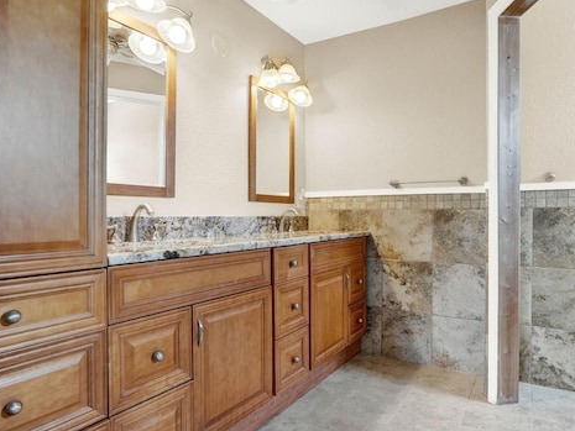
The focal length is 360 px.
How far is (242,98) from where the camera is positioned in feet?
8.52

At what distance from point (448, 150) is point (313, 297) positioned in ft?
4.78

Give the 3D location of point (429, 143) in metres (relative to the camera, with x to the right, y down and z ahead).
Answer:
(1.06, -0.53, 2.65)

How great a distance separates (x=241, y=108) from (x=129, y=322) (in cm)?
177

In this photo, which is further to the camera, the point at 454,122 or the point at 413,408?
the point at 454,122

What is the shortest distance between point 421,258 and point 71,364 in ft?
7.39

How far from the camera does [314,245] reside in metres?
2.18

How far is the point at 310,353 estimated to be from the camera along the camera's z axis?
2151 millimetres

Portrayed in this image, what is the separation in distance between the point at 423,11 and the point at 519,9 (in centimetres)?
82

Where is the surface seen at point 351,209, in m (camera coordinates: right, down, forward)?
(0.54, -0.05, 2.97)

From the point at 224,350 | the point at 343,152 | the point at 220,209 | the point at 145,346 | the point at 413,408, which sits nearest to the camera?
the point at 145,346

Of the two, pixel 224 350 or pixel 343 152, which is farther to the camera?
pixel 343 152

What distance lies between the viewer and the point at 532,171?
7.39 ft

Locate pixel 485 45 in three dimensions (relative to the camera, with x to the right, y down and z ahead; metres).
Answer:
(1.36, -1.17, 2.43)

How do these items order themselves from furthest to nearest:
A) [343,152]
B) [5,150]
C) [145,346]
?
[343,152]
[145,346]
[5,150]

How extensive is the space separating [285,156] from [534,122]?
1.76m

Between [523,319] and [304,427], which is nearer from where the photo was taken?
[304,427]

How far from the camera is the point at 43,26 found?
41.4 inches

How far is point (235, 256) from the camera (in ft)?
5.36

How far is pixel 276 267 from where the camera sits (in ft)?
6.17

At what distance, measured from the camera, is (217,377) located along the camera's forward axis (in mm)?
1543

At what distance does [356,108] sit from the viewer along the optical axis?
2950 millimetres

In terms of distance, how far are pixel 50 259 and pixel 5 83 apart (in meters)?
0.47
